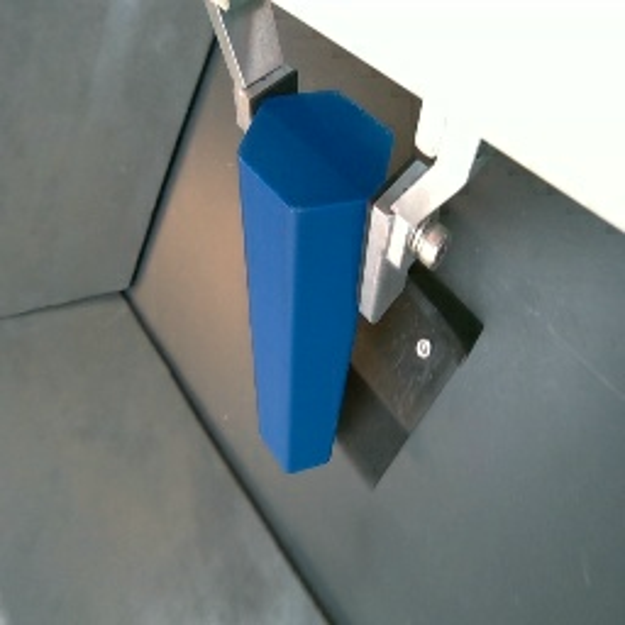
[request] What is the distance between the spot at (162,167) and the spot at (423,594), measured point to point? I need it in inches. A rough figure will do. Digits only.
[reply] 14
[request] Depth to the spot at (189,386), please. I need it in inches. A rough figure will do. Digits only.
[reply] 16
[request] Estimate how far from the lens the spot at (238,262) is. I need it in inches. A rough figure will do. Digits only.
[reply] 14
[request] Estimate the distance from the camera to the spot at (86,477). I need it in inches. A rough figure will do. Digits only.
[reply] 14
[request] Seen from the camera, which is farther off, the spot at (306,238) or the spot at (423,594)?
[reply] spot at (423,594)
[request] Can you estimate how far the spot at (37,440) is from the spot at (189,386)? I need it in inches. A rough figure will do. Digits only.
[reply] 6
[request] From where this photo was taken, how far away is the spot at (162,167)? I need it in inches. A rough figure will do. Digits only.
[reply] 15
